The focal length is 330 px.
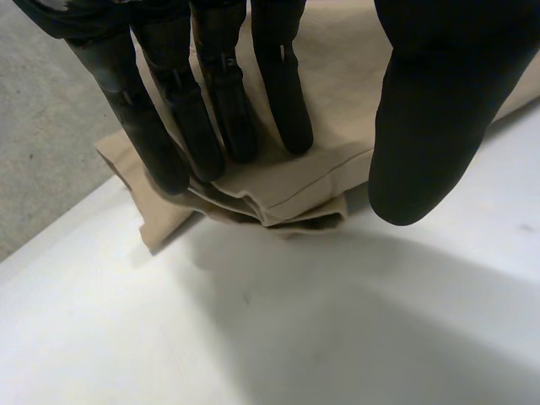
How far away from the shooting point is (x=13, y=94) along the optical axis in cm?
49.6

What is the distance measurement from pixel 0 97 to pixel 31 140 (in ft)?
0.229

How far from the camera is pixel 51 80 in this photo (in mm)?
518

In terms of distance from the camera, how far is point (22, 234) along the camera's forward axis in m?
0.532

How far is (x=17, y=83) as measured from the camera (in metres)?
0.496

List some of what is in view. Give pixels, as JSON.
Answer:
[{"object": "shorts", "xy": [287, 180]}]

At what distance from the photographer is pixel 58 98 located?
0.527 meters

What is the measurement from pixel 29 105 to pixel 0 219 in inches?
7.24

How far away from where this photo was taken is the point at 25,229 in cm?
53.4

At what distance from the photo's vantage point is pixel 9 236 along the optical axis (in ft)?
1.719

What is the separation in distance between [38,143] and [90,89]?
0.396 feet

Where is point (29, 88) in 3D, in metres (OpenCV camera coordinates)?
(-0.371, -0.180, 0.505)

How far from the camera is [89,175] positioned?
57.0cm

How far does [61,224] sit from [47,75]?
0.774ft

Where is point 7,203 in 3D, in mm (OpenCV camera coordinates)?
(-414, -2, 515)
